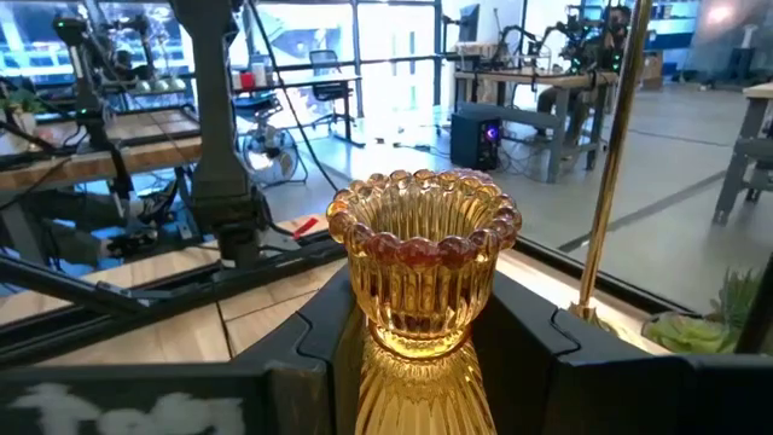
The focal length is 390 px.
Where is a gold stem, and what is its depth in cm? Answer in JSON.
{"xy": [634, 50], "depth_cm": 15.5}
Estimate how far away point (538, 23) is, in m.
3.79
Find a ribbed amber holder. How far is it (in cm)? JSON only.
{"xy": [425, 225], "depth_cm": 9.6}
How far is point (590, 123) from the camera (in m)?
3.57
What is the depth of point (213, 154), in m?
0.48
